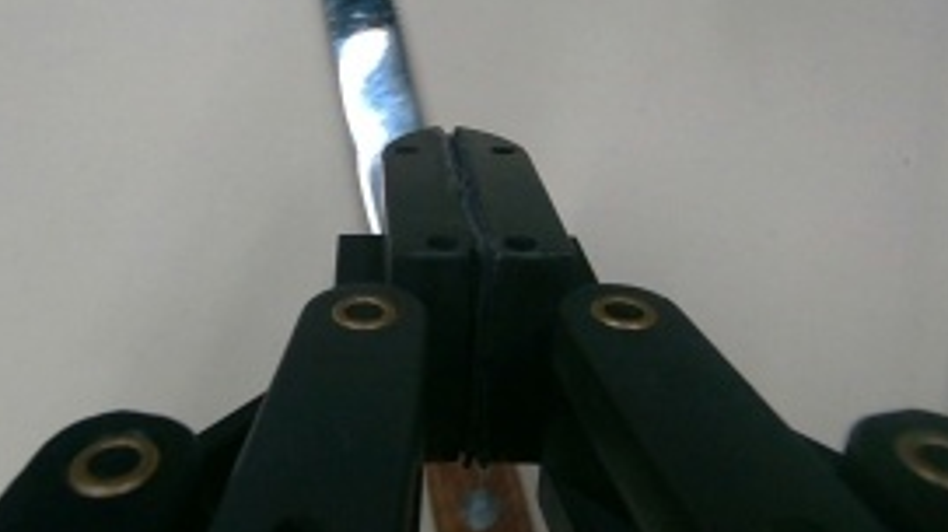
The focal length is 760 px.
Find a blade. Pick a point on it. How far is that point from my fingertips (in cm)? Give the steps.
Where the fingertips would meet: pixel (462, 237), depth ≈ 11.2 cm
Blade: pixel (383, 113), depth ≈ 15.5 cm
Ahead = object depth - fingertip depth = 15.5 - 11.2 = 4.3 cm
Right of the fingertips ≈ -1.2 cm
Down from the fingertips ≈ -2.4 cm
Straight-line distance = sqrt(ahead^2 + right^2 + down^2) = sqrt(4.3^2 + (-1.2)^2 + (-2.4)^2) = 5.1 cm
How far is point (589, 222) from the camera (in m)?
0.141
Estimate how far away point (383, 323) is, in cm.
7.5
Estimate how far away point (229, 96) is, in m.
0.162
